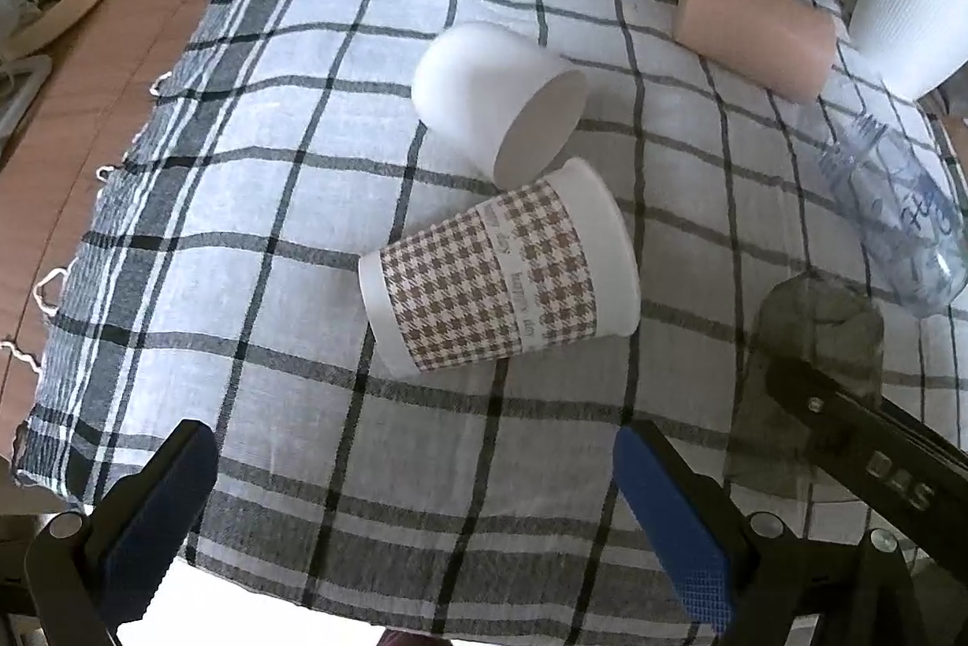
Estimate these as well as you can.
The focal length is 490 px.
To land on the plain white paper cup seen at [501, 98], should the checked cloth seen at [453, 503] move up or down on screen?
up
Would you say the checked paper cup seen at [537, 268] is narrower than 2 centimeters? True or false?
false
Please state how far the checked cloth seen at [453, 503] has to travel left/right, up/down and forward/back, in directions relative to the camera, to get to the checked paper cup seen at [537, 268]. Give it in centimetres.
right by 2.4 / up by 9.7 / back by 3.1
